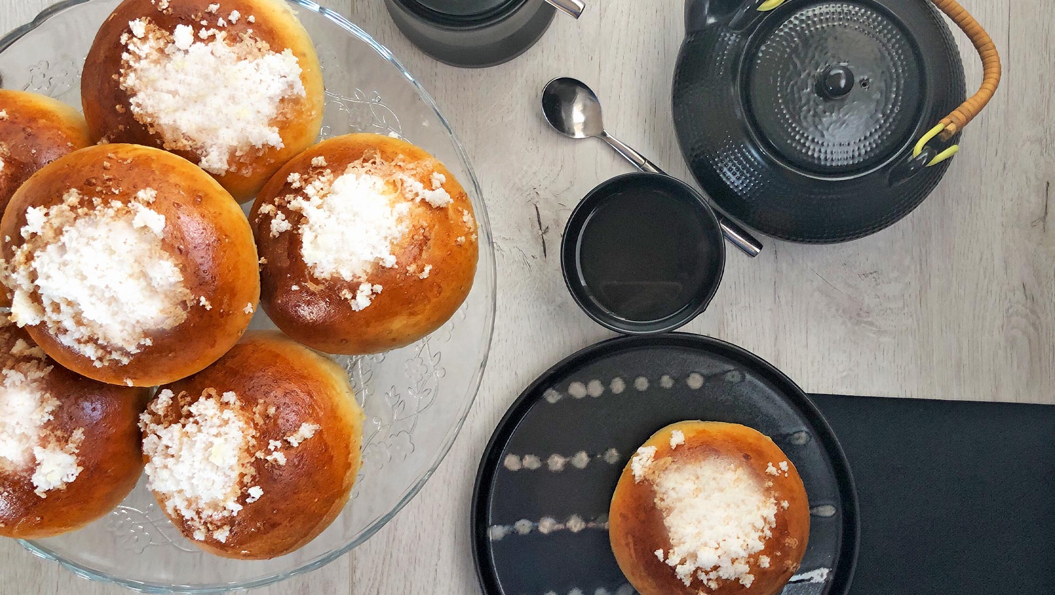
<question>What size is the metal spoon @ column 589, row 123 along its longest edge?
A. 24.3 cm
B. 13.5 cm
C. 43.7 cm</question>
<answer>B</answer>
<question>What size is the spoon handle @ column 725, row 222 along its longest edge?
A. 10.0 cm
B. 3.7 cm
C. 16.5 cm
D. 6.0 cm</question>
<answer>A</answer>
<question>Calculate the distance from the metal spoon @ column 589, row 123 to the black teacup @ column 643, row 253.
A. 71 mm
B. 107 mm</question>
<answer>A</answer>
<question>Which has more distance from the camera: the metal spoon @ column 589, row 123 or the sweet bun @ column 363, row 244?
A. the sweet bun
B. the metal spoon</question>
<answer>B</answer>
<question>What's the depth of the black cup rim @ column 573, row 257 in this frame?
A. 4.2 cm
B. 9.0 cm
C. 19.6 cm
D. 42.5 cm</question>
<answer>D</answer>
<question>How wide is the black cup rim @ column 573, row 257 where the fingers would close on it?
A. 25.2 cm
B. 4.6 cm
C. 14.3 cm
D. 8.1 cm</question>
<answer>D</answer>
